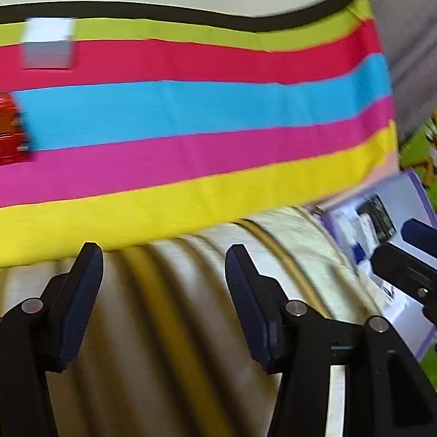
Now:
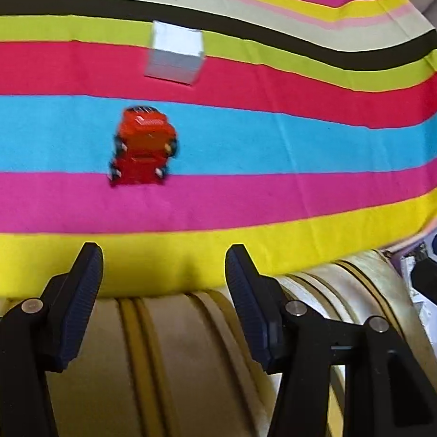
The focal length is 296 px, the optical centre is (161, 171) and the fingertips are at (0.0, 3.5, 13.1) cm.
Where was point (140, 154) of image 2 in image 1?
out of view
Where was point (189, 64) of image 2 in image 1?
[59, 50]
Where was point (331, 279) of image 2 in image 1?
[221, 238]
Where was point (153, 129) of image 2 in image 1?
out of view
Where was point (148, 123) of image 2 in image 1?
out of view
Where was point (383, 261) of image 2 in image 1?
[302, 217]
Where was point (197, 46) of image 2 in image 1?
[65, 31]
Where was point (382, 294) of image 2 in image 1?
[286, 250]
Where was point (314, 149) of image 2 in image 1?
[209, 110]
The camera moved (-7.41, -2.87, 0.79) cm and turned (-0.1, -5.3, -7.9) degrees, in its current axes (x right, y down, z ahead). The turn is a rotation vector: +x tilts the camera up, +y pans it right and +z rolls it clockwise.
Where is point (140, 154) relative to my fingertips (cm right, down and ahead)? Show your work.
In image 1: out of view, so can't triangulate
Depth ~ 17.0 cm
Right of the camera = (x - centre x) * depth / focal length = (140 - 161) * 17.0 / 296 = -1.2 cm
Down from the camera = (y - centre y) * depth / focal length = (154 - 171) * 17.0 / 296 = -1.0 cm
Offset = (right, down, depth) - fingertips = (-1.2, -1.0, 17.0) - (0.0, 3.5, 13.1) = (-1.2, -4.5, 3.9) cm
Between the fingers? no
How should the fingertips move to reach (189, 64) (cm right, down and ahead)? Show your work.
In image 1: (59, 50)
Lens distortion: too large to triangulate
Depth ~ 23.0 cm
Right of the camera ~ 2.3 cm
Down from the camera ~ -8.7 cm
Offset = (right, down, depth) - fingertips = (2.3, -8.7, 23.0) - (0.0, 3.5, 13.1) = (2.3, -12.2, 9.9) cm
Between the fingers? no
